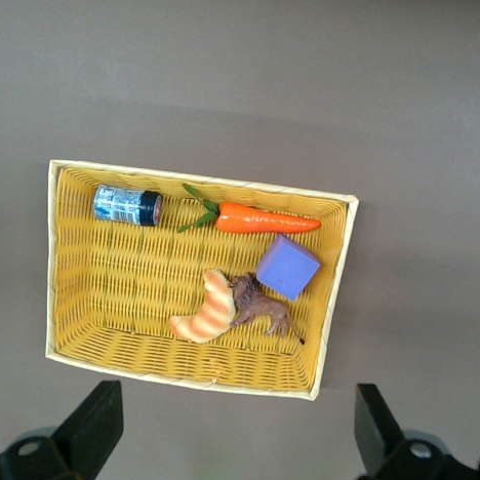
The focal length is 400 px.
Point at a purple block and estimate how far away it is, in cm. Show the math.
Location: (288, 267)
Edge pixels: (265, 253), (308, 282)
Apparent span = sqrt((308 - 265)^2 + (282 - 253)^2) = 52 px
True span: about 6.9 cm
Depth = focal length * true span / apparent span = 400 * 6.9 / 52 = 53.1 cm
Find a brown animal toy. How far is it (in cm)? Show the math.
Location: (251, 303)
Edge pixels: (236, 305), (286, 304)
Apparent span = sqrt((286 - 236)^2 + (305 - 304)^2) = 50 px
True span: about 7.1 cm
Depth = focal length * true span / apparent span = 400 * 7.1 / 50 = 56.8 cm
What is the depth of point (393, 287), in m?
0.591
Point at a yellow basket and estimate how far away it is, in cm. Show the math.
Location: (121, 277)
Edge pixels: (50, 263), (334, 299)
Apparent span = sqrt((334 - 50)^2 + (299 - 263)^2) = 286 px
True span: about 38.3 cm
Depth = focal length * true span / apparent span = 400 * 38.3 / 286 = 53.6 cm
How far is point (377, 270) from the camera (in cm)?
58.6
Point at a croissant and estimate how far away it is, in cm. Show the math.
Location: (201, 327)
Edge pixels: (187, 339), (228, 284)
Apparent span = sqrt((228 - 187)^2 + (339 - 284)^2) = 69 px
True span: about 10.4 cm
Depth = focal length * true span / apparent span = 400 * 10.4 / 69 = 60.3 cm
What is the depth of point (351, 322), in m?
0.603
